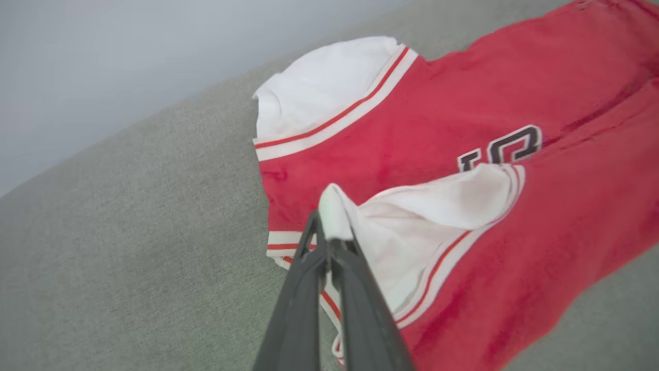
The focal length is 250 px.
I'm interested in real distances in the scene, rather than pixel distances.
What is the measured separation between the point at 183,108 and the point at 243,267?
0.609 feet

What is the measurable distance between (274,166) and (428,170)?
0.138 m

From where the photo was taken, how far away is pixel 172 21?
0.289m

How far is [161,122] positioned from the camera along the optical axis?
0.869ft

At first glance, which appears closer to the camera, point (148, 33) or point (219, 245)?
point (219, 245)

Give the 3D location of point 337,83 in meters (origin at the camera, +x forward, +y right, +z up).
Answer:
(0.249, 0.010, 0.095)

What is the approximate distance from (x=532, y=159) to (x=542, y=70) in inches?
4.50

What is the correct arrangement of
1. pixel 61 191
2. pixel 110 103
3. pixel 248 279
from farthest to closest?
pixel 110 103, pixel 61 191, pixel 248 279

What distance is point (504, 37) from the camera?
286 millimetres

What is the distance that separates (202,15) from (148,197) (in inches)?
8.88

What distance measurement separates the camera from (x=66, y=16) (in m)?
0.239

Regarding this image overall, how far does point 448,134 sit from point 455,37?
14.5 cm

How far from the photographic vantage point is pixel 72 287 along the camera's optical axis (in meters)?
0.205

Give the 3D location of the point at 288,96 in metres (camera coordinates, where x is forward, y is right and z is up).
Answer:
(0.248, -0.039, 0.082)

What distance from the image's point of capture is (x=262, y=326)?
0.608 ft

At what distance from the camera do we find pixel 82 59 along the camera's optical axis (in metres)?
0.280

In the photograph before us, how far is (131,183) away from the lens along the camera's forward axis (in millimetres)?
237

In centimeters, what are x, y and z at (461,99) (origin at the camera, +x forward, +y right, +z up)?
(25.0, 13.4, 8.1)

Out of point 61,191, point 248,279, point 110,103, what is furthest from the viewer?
point 110,103

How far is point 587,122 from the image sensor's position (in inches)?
9.33

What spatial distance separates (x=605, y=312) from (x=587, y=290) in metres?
0.021

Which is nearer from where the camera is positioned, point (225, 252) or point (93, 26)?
point (225, 252)

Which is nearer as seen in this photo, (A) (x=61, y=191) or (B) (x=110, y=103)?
(A) (x=61, y=191)
